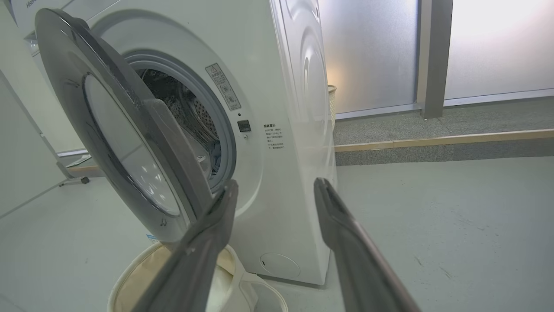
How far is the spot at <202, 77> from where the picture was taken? 393 mm
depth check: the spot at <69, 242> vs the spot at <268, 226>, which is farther the spot at <69, 242>
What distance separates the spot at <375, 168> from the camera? 1056 mm
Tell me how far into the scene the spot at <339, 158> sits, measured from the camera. 1117 mm
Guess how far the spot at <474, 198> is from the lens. 752 mm
